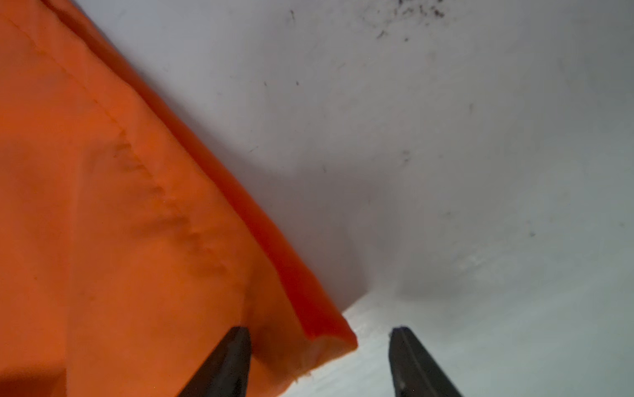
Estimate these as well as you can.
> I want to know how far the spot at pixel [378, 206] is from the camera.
105 mm.
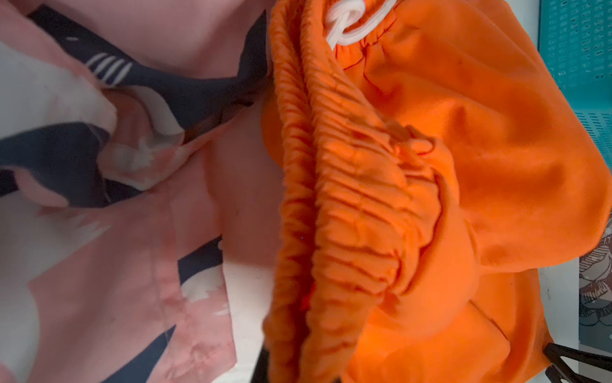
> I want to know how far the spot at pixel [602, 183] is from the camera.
159 mm.
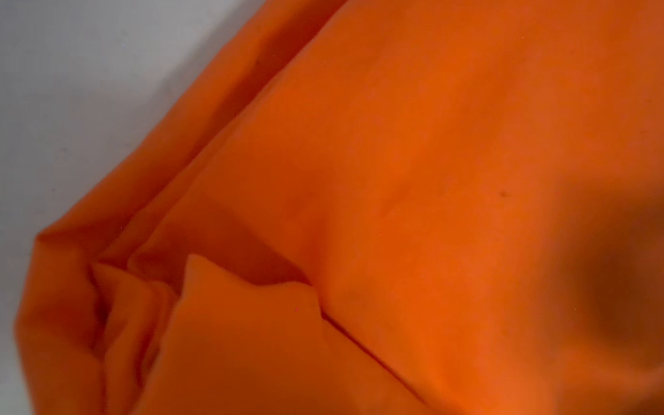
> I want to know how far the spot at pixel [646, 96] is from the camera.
119 mm.
